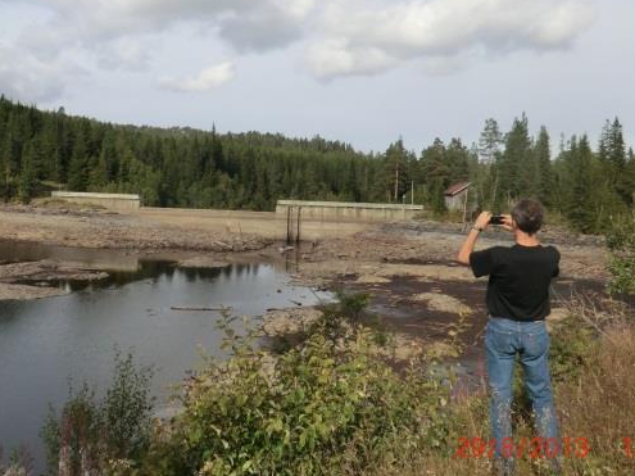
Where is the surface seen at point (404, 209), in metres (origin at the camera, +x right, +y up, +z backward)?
(10.80, 3.53, -68.32)

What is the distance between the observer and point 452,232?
193 ft

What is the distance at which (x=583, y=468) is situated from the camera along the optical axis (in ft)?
13.5

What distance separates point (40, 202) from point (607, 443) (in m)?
75.5

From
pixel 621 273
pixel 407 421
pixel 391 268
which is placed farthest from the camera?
pixel 391 268

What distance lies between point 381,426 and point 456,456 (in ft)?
2.84

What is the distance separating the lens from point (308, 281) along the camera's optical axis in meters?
38.8

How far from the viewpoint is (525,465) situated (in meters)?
4.46

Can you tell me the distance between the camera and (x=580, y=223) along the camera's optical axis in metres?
63.0

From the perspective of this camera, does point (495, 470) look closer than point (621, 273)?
Yes

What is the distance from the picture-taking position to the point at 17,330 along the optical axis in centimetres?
2289

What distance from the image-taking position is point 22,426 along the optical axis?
1383 centimetres

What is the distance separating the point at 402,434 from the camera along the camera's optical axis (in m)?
4.91

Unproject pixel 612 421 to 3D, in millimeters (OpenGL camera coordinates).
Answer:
(2686, -1665, -5146)

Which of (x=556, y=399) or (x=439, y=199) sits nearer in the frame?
(x=556, y=399)

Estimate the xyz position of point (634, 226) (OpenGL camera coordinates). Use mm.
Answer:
(6099, 229, -10697)

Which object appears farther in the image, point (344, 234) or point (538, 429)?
point (344, 234)

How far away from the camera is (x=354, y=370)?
4821 mm

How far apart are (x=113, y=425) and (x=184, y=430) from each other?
726 centimetres

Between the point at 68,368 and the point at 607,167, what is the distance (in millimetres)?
72755

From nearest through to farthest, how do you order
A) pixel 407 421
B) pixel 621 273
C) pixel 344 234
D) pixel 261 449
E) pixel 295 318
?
pixel 261 449, pixel 407 421, pixel 621 273, pixel 295 318, pixel 344 234

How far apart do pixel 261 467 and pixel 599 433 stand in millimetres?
3023

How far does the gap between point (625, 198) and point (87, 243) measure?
59.7 meters
